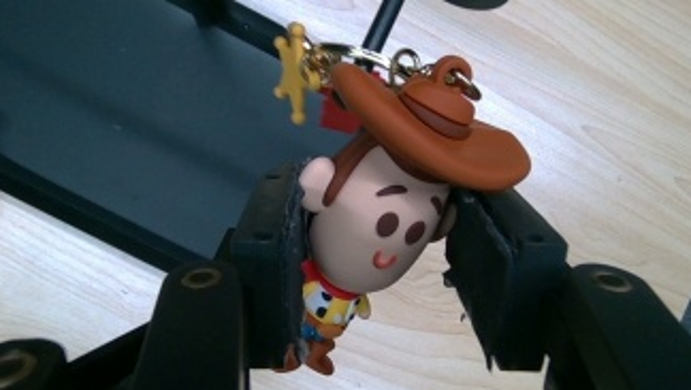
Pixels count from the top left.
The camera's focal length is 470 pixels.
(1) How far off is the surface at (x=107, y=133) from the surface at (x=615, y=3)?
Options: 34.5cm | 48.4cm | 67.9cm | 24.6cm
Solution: 34.5cm
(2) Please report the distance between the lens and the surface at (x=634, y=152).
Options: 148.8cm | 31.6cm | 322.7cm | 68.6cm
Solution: 31.6cm
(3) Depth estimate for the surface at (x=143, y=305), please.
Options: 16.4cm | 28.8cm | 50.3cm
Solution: 28.8cm
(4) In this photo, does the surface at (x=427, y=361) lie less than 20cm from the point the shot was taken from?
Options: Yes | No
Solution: No
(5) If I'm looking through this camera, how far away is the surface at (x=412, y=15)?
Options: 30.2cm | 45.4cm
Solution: 30.2cm
